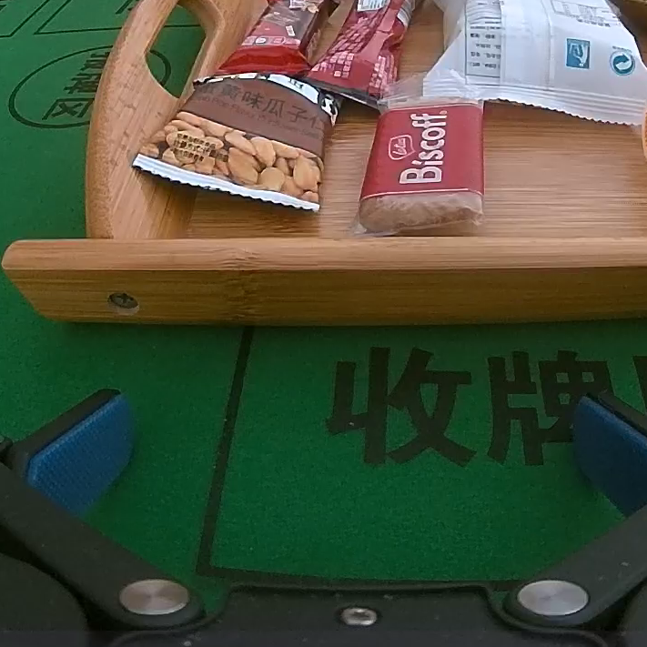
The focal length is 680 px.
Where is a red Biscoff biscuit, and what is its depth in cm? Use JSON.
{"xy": [425, 164], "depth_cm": 20.1}
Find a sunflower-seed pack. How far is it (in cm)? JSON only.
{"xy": [237, 136], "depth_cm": 20.7}
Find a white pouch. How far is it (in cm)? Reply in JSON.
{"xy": [543, 45], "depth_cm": 24.1}
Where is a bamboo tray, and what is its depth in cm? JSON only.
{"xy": [526, 282], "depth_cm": 16.9}
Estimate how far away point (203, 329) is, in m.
0.184
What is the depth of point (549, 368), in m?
0.174
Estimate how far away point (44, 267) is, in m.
0.161
